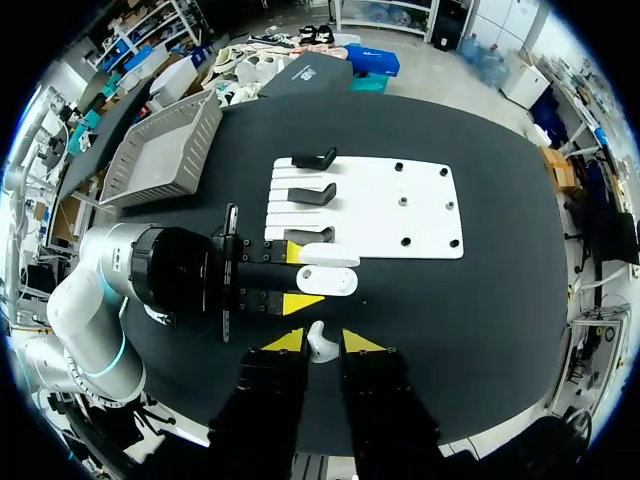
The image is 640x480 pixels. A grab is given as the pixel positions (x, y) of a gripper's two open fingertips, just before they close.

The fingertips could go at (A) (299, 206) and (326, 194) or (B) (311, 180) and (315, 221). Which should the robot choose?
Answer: B

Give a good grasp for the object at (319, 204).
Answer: [[312, 213], [313, 187]]

